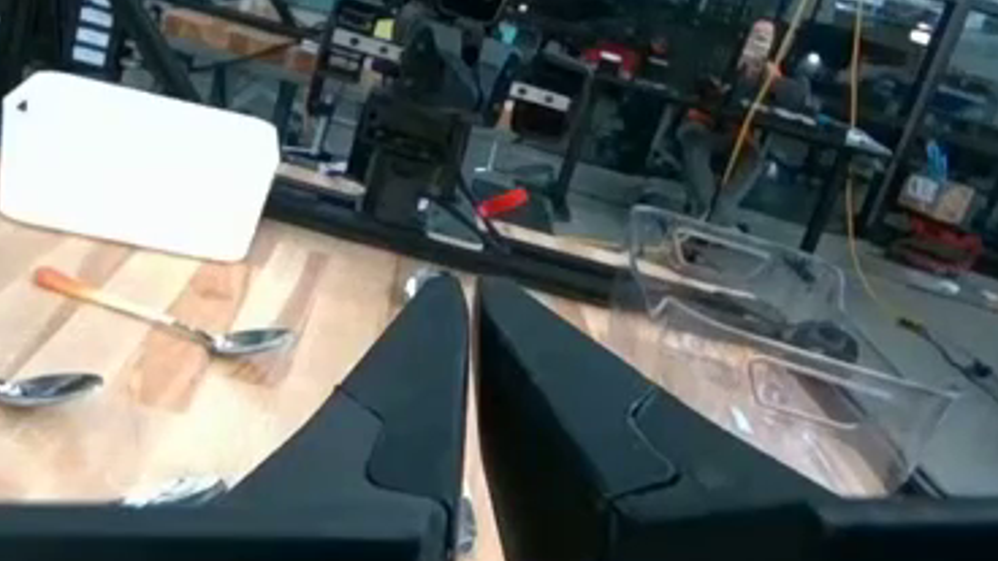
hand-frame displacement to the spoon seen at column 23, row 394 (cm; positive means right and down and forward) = -18, 17, 23
